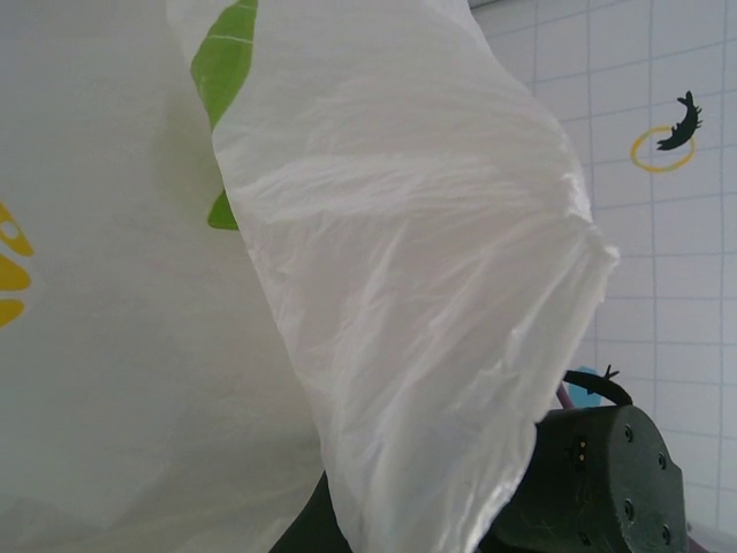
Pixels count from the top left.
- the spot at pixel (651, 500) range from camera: 16.7 centimetres
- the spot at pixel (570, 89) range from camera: 71.0 centimetres
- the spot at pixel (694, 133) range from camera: 64.3 centimetres
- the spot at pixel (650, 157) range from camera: 66.9 centimetres
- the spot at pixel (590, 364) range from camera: 72.6 centimetres
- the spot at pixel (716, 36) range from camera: 62.3 centimetres
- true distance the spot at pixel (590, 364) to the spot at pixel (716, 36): 50.3 centimetres
